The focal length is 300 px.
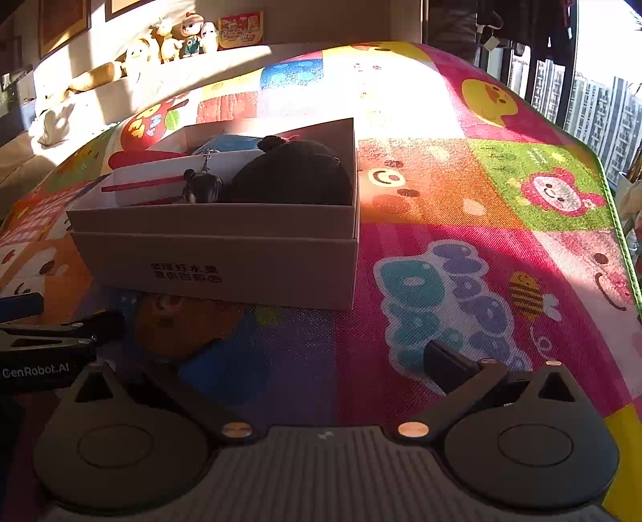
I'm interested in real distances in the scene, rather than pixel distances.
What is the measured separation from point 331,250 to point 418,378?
0.08 m

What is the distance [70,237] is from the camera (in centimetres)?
24.4

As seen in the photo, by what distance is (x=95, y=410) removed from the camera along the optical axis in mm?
51

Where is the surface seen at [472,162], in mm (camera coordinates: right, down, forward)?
(191, -141, 336)

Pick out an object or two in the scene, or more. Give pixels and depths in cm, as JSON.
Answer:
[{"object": "black plush", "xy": [293, 173], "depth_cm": 17.0}, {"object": "keychain", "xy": [200, 189], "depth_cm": 17.4}, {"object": "white foam roll", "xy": [156, 181], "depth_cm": 17.3}, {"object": "brown cardboard box", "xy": [216, 257], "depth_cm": 14.3}, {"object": "cartoon mat", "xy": [461, 281], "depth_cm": 19.2}]

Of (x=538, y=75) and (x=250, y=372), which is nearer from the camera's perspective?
(x=250, y=372)

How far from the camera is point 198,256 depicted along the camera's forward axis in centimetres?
14.5

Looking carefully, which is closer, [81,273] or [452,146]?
[81,273]

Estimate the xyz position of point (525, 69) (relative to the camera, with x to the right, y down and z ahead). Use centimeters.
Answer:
(218.6, -219.4, 215.0)

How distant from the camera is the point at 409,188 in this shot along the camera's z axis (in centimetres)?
29.0

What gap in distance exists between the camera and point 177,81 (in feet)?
3.84

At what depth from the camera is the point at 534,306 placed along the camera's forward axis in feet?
0.57

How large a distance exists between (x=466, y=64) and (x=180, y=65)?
1399 mm

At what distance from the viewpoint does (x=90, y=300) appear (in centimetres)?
17.6

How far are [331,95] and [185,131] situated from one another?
21.1 centimetres

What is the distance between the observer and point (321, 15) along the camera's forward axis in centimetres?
108.2

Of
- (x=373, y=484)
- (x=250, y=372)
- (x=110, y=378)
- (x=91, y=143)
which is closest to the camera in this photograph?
(x=373, y=484)

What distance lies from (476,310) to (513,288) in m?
0.04
